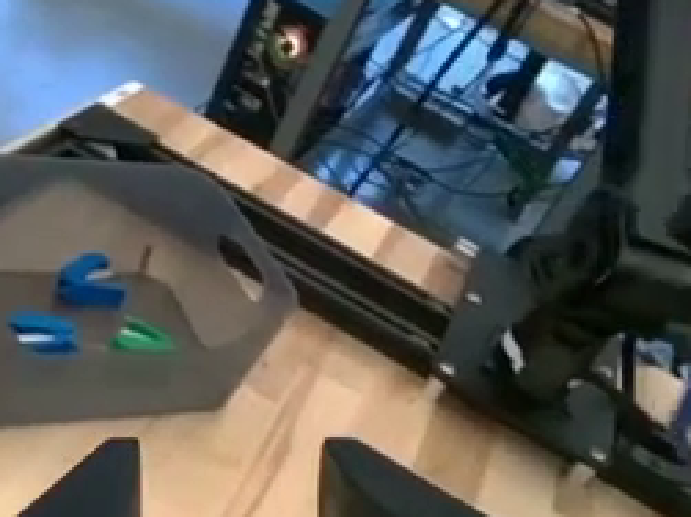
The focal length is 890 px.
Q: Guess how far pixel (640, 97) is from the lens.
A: approx. 0.607 m
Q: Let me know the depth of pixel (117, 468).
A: approx. 0.090 m
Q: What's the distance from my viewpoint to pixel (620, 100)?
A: approx. 0.626 m
